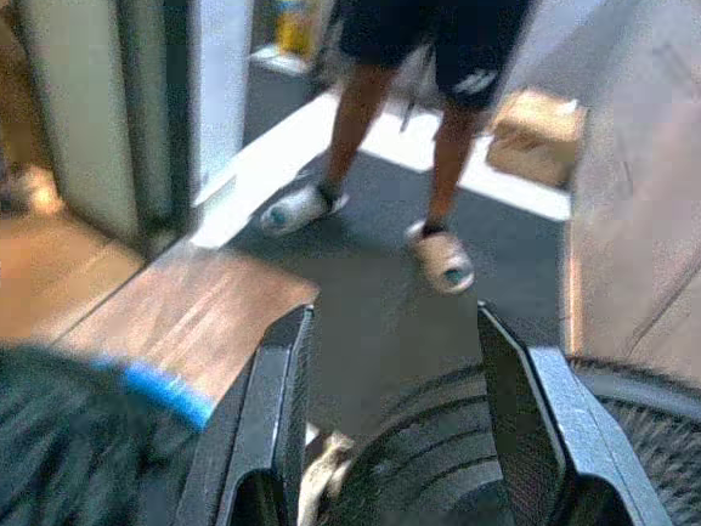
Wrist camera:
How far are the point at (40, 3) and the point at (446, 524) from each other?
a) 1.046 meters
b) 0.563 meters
a

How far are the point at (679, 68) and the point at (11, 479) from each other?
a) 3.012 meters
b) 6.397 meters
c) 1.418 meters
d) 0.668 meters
c

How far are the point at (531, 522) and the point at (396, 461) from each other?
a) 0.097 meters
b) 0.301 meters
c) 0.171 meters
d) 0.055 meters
b

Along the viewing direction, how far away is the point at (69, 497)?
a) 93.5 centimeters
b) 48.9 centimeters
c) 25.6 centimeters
c

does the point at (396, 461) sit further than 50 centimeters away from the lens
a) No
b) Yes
a

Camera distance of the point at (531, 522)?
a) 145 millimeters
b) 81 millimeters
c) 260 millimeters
b

